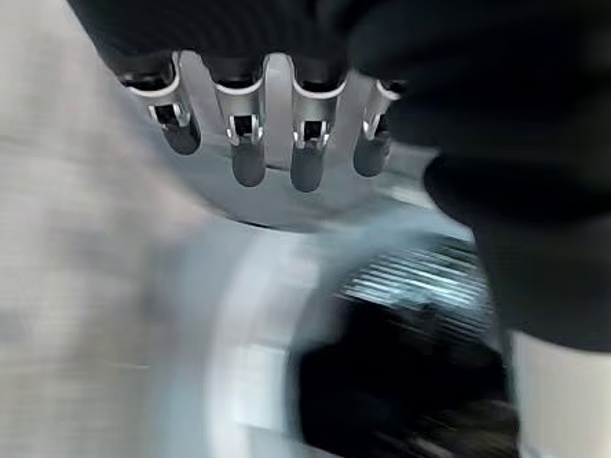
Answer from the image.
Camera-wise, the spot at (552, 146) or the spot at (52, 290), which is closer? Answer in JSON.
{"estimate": "spot at (552, 146)"}
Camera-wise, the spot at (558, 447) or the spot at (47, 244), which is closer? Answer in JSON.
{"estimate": "spot at (558, 447)"}
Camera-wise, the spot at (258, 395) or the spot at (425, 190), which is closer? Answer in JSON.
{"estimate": "spot at (425, 190)"}
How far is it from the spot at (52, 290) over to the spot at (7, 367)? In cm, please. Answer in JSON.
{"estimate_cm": 10.2}
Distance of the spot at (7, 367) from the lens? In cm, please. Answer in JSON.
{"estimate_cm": 48.6}
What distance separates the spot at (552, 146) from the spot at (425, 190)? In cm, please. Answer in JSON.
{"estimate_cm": 2.4}
